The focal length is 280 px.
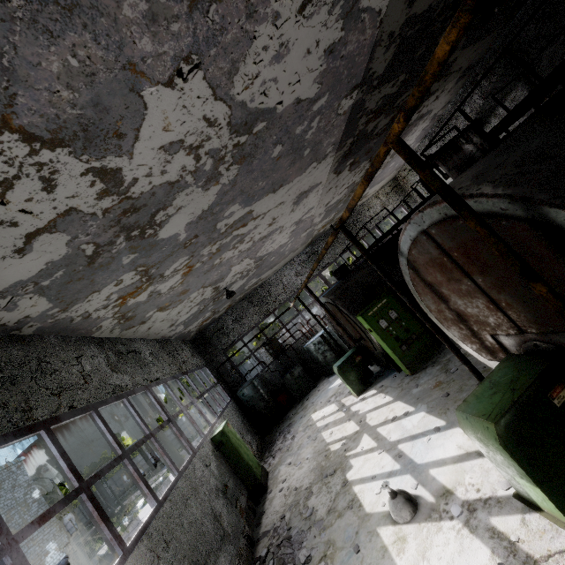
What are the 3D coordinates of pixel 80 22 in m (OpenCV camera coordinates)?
(-1.79, -2.31, 2.51)

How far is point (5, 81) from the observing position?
8.16 feet

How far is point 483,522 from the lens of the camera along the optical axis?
3.81 meters

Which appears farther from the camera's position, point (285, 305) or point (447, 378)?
point (285, 305)

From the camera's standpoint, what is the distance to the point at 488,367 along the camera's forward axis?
650 centimetres

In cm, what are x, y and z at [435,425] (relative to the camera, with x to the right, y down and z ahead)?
(333, 310, 615)

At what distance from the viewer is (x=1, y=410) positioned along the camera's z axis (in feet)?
13.4

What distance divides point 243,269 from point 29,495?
114 feet

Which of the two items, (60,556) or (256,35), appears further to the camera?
(60,556)

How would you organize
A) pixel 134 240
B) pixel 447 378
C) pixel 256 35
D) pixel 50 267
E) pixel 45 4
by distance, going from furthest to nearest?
pixel 447 378
pixel 134 240
pixel 50 267
pixel 256 35
pixel 45 4

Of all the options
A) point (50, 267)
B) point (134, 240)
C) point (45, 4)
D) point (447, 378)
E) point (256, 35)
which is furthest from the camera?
point (447, 378)

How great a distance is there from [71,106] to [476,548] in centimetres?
708

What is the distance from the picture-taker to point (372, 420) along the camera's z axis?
8.28m

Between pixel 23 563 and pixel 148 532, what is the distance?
2.11 metres

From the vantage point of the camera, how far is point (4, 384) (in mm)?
4445

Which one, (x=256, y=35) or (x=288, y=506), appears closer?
(x=256, y=35)

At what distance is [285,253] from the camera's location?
52.9 feet

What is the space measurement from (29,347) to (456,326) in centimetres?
802

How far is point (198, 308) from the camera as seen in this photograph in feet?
41.9

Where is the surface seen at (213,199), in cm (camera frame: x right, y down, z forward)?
(-156, -185, 634)

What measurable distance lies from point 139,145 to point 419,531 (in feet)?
23.2

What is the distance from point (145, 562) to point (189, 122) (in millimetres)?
6760

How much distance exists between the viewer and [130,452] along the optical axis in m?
5.88
